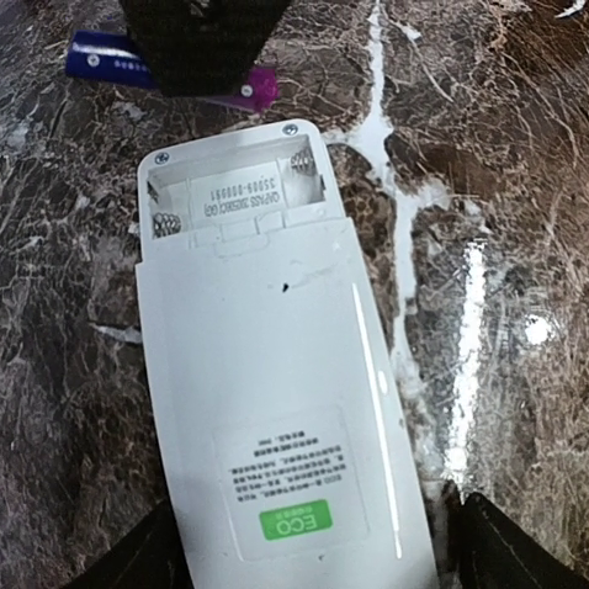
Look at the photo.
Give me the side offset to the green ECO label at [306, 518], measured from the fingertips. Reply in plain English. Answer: 0.4 cm to the left, more or less.
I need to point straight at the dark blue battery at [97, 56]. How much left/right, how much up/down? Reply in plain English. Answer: Adjust 4.2 cm to the left and 10.2 cm up.
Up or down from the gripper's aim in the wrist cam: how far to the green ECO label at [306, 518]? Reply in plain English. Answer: Target offset 1.2 cm up.
